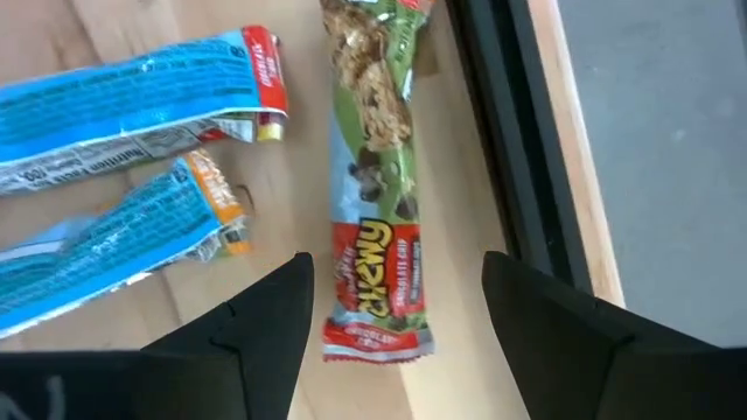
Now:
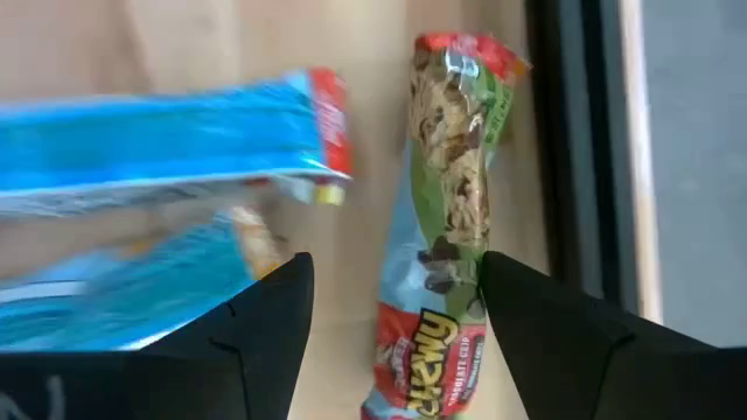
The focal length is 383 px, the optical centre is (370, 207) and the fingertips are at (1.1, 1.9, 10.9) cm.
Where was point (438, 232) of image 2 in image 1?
[359, 143]
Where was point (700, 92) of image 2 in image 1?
out of view
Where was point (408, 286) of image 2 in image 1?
[347, 201]
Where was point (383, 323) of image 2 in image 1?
[332, 240]
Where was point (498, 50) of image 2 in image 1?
out of view
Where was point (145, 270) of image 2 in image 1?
[114, 218]
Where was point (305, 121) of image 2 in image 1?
[238, 68]
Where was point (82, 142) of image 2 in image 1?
[43, 111]
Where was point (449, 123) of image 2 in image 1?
[352, 45]
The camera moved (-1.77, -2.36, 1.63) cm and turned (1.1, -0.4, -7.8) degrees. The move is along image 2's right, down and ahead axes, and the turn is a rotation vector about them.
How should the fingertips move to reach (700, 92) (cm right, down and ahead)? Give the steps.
Match in image 1: out of view, so can't triangulate
Depth: about 13.8 cm
Right of the camera: about 12.1 cm
Down from the camera: about -4.2 cm
Offset = (right, down, depth) - fingertips = (12.1, -4.2, 13.8) - (1.1, 1.9, 10.9) = (11.0, -6.1, 2.9) cm
Would the fingertips close on that exact spot? no
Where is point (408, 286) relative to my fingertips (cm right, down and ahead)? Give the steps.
Match in image 1: (347, 201)
Lens distortion: small
Without the rotation = (347, 201) rotated by (-1.1, 0.4, 7.8) degrees = (350, 205)
Disparity in y = 205 - 286 = -81 px
Pixels from centre = 205 - 207 = -2 px
Depth = (focal length * move down - pixels from centre * move ahead) / disparity = (383 * (-2.36) - (-2) * 1.63) / (-81) = (-903.88 - (-3.26)) / (-81) = -900.62 / (-81) = 11.1 cm
Right of the camera = (x - centre x) * depth / focal length = (408 - 370) * 11.1 / 383 = 1.1 cm
Down from the camera = (y - centre y) * depth / focal length = (286 - 207) * 11.1 / 383 = 2.3 cm
Offset = (right, down, depth) - fingertips = (1.1, 2.3, 11.1) - (1.1, 1.9, 10.9) = (0.0, 0.4, 0.2) cm
Would the fingertips close on that exact spot? yes
